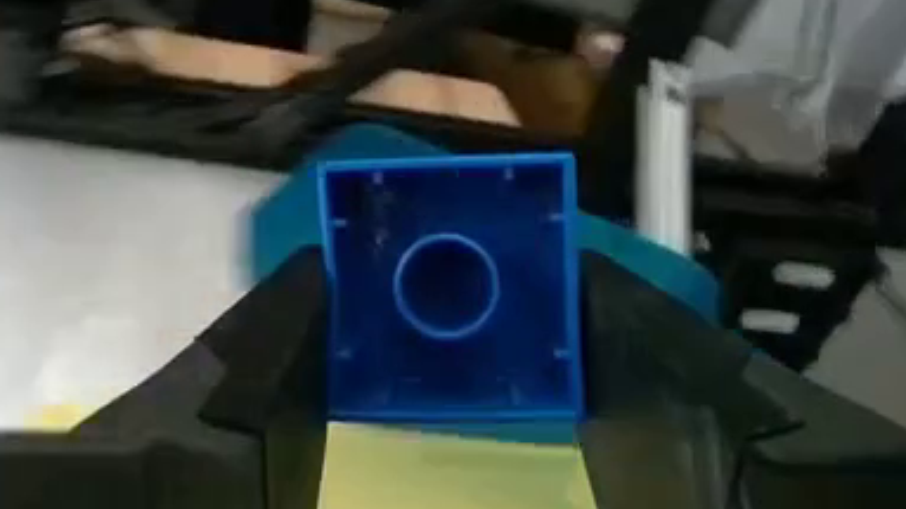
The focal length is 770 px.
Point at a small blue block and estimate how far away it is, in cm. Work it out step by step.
Location: (445, 292)
Opposite edges: (444, 156), (454, 423)
Apparent size = √((454 − 444)² + (423 − 156)²) = 267 px
True size ≈ 3.4 cm
Depth = focal length × true size / apparent size = 770 × 3.4 / 267 = 9.8 cm
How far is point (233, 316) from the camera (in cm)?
8.3
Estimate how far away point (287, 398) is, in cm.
7.2
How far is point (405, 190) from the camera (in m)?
0.102
